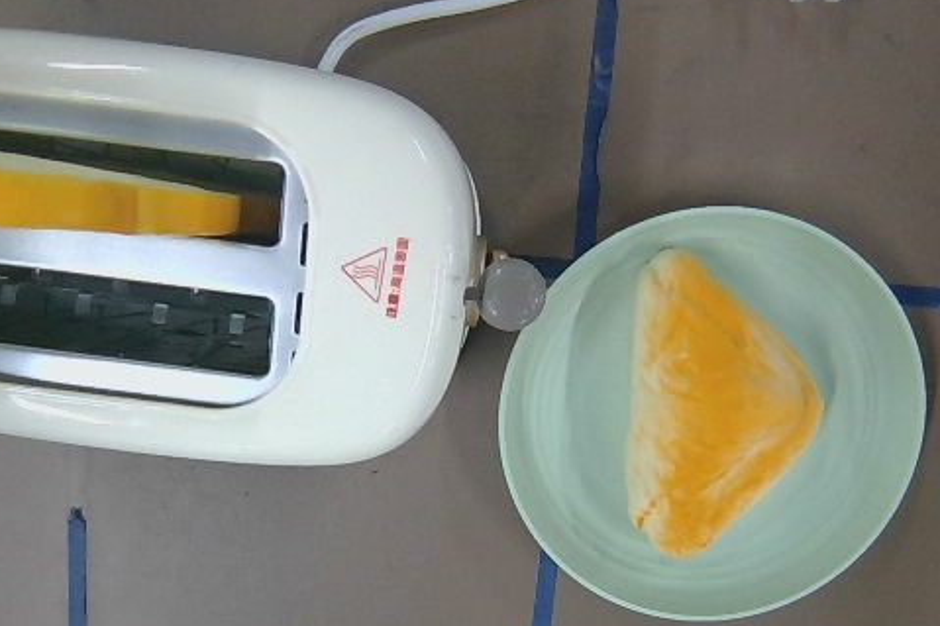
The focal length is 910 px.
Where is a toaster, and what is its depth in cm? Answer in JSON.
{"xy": [293, 338], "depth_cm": 29.3}
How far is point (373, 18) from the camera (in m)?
0.412
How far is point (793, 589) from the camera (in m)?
0.442
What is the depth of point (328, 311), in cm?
28.8
